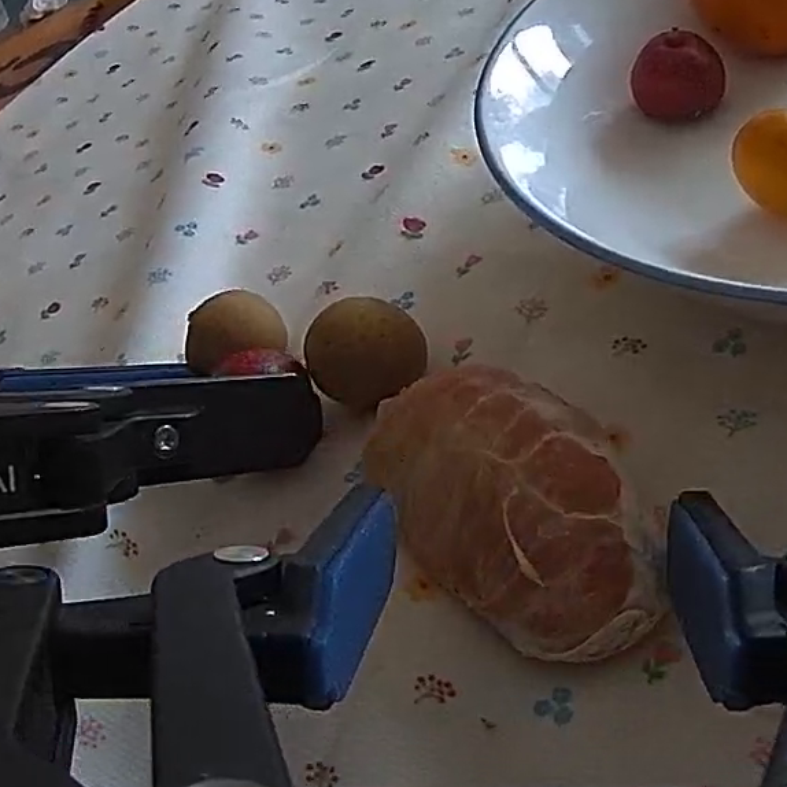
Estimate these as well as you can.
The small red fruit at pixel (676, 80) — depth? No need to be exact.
About 27 cm
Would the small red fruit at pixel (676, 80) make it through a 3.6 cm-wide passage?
Yes
